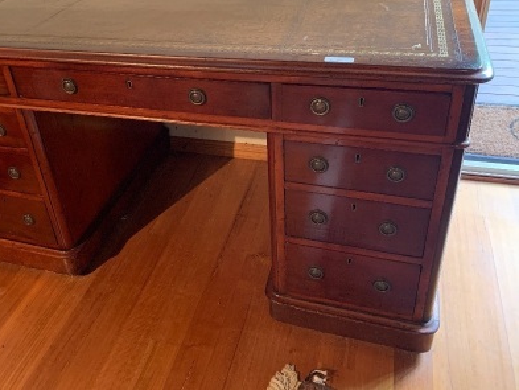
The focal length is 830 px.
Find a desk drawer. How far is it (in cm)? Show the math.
Pixel: (145, 91)
Edges: (13, 78), (270, 102)
Span in pixels = sqrt((270 - 13)^2 + (102 - 78)^2) = 258 px
True span ≈ 65.8 cm
Distance = focal length * true span / span in pixels = 830 * 65.8 / 258 = 211.7 cm
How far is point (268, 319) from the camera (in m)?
2.420
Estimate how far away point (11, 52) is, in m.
2.190
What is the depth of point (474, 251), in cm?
257.1
